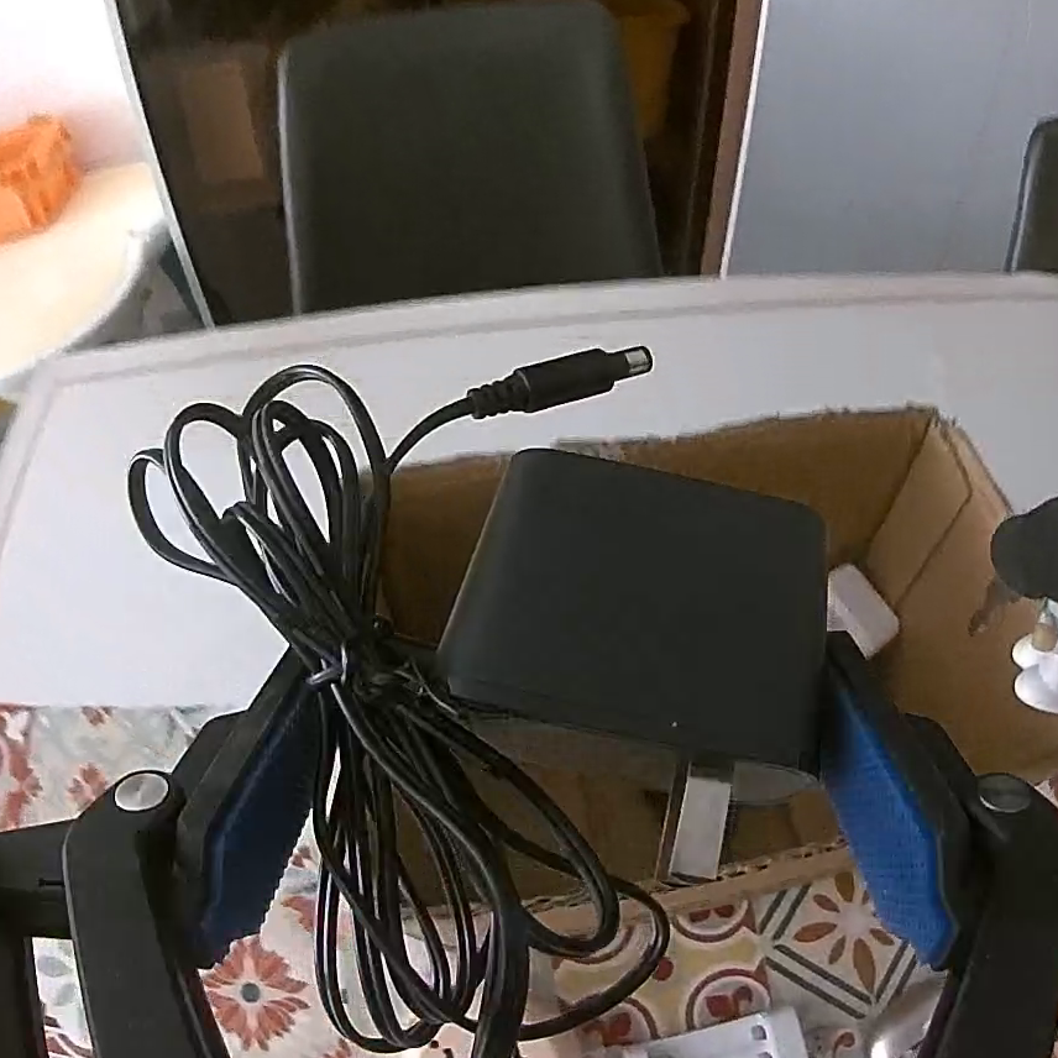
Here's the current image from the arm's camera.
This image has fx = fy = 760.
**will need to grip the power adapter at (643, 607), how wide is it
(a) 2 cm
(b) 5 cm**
b

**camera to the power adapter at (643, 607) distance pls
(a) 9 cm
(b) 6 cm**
a

